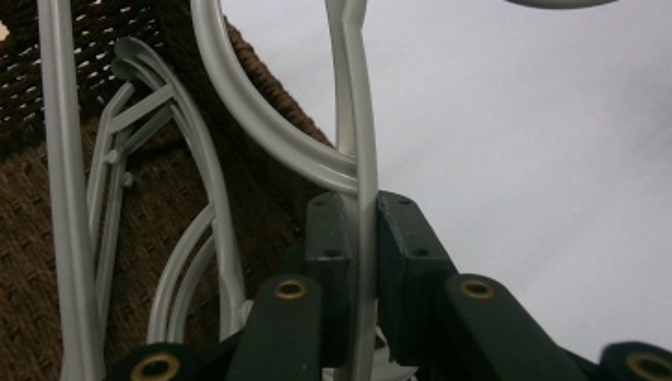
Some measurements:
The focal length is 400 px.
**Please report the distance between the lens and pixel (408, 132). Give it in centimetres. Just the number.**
33.3

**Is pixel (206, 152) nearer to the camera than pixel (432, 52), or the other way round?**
pixel (206, 152)

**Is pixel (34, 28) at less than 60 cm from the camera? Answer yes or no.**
yes

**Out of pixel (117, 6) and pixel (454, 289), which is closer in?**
pixel (454, 289)

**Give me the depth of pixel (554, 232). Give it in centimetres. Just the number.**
31.0

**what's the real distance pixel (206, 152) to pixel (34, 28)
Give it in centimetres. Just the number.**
12.6

